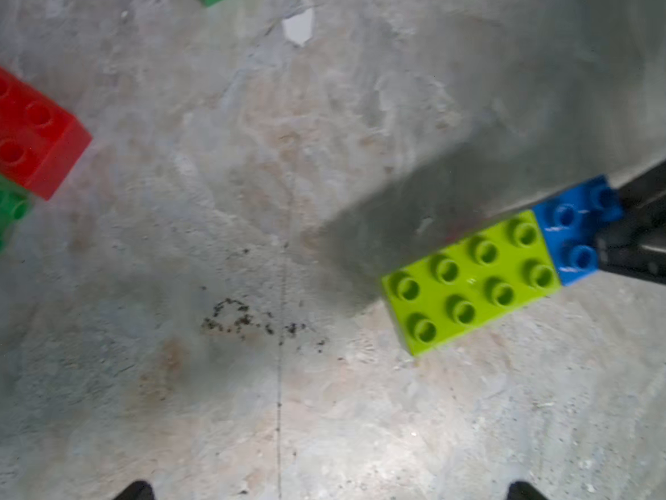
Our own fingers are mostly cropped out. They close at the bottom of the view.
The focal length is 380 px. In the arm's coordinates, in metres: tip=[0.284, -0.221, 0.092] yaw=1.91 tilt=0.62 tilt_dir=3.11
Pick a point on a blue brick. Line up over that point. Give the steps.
Blue brick: pixel (584, 208)
Where the gripper would land: (285, 412)
Error right in the image ~ 0.109 m
Error up in the image ~ 0.079 m
Image right, in the arm's axes = (cos(yaw), sin(yaw)) = (cos(1.91), sin(1.91)) = (-0.333, 0.943)
Image up, in the arm's axes = (-sin(yaw), cos(yaw)) = (-0.943, -0.333)
Move = error right * image right + error up * image up = 0.109 * (-0.333, 0.943) + 0.079 * (-0.943, -0.333) = (-0.111, 0.076) m
New position = tip + move = (0.284, -0.221) + (-0.111, 0.076) = (0.173, -0.145) m
Distance to move = sqrt((-0.111)**2 + 0.076**2) = 0.135 m
Lined up before the move (within 0.02 m)? 0.135 >= 0.02, so no
